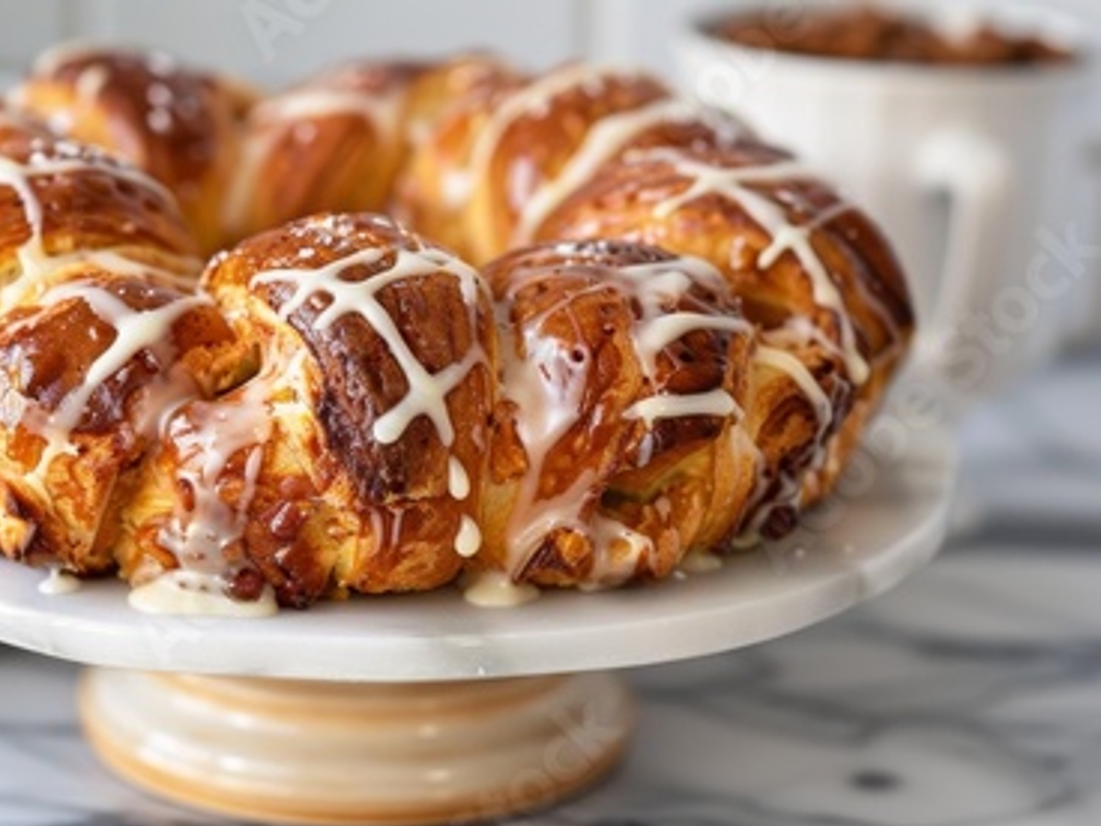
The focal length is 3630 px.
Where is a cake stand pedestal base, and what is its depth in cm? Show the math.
Location: (357, 746)
Opposite edges: (88, 734), (620, 746)
Apparent size = sqrt((620 - 88)^2 + (746 - 734)^2) = 532 px
Actual size: about 13.2 cm
Depth = focal length * actual size / apparent size = 3630 * 13.2 / 532 = 90.1 cm
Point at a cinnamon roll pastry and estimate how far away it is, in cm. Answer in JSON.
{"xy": [348, 327], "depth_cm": 82.3}
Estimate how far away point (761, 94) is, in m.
1.107
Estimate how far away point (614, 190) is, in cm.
92.6
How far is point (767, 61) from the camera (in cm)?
110.0
